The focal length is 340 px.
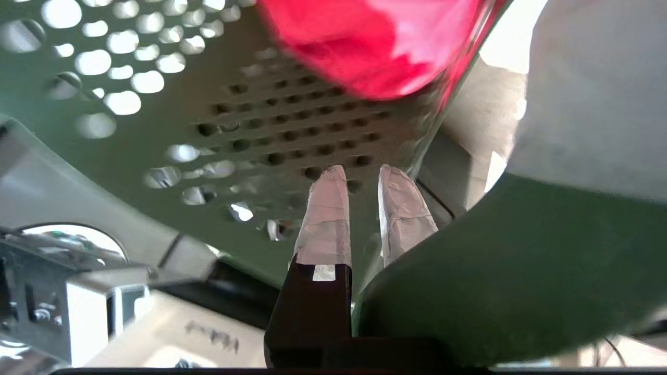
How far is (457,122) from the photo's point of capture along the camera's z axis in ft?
1.81

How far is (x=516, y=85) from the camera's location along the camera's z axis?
0.46 meters

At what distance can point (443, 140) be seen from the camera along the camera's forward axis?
571 millimetres

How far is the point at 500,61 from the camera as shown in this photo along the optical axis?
441 mm

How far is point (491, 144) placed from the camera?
568 mm

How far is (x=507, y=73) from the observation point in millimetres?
452

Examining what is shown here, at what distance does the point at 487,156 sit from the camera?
1.946 feet

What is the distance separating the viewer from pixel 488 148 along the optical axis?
57.9 centimetres

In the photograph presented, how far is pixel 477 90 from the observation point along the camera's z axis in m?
0.49

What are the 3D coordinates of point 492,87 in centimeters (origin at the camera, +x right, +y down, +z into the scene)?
(22.8, -14.9, 47.7)
